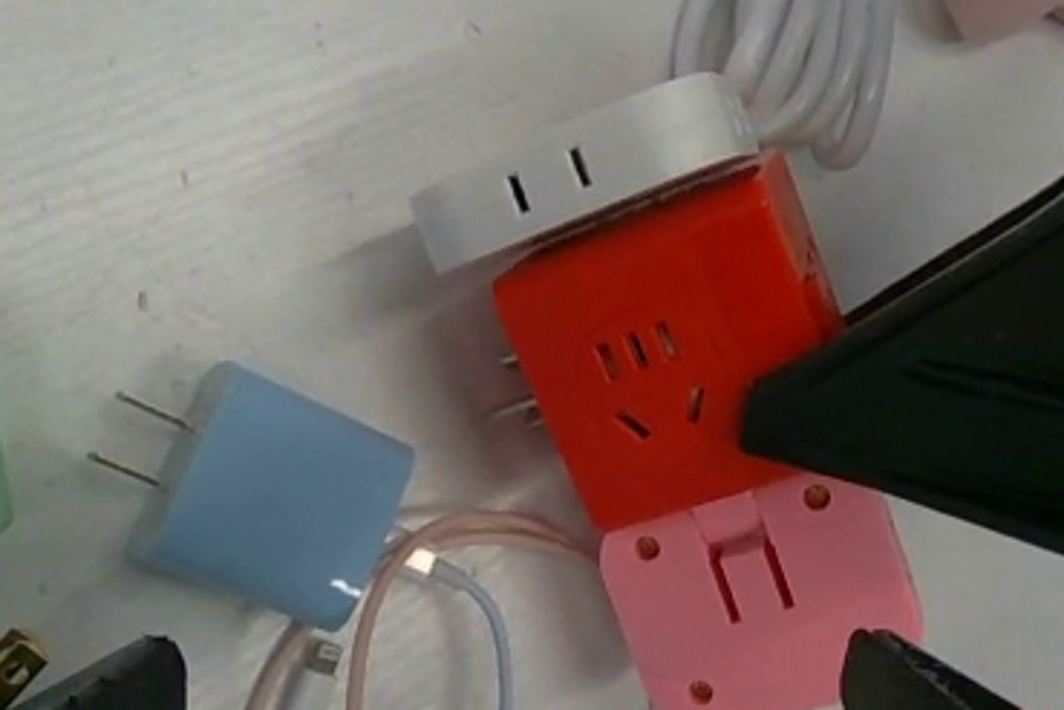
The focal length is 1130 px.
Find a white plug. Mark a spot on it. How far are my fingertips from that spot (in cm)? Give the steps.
Where the fingertips would meet: pixel (515, 648), depth ~ 14.8 cm
White plug: pixel (575, 183), depth ~ 20.5 cm
Forward = object depth - fingertip depth = 20.5 - 14.8 = 5.7 cm
Right of the fingertips ~ 0.8 cm
Down from the fingertips ~ -7.5 cm
Straight-line distance = sqrt(forward**2 + right**2 + down**2) = sqrt(5.7**2 + 0.8**2 + (-7.5)**2) = 9.5 cm
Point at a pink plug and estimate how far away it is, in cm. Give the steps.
Pixel: (756, 604)
Edges: (628, 646), (907, 563)
Apparent size = sqrt((907 - 628)**2 + (646 - 563)**2) = 291 px
Actual size ~ 6.2 cm
Depth = focal length * actual size / apparent size = 1130 * 6.2 / 291 = 24.1 cm
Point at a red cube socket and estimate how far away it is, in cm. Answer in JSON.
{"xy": [661, 350], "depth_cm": 21.6}
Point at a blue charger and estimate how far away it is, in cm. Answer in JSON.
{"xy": [263, 492], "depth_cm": 21.5}
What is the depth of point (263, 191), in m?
0.24
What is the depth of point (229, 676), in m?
0.24
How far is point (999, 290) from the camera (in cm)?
18.7
